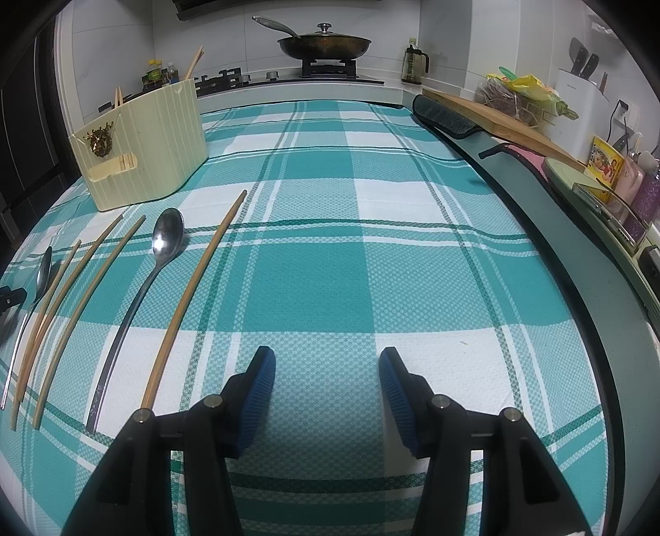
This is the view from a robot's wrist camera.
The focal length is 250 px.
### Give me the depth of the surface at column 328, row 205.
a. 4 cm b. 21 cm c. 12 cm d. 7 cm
b

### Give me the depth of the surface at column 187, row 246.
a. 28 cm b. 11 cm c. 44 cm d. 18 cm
d

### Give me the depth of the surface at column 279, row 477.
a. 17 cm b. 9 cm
b

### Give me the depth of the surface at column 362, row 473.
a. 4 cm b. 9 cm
b

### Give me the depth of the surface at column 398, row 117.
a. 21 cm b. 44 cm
b

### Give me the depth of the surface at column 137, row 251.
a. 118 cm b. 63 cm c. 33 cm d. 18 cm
d

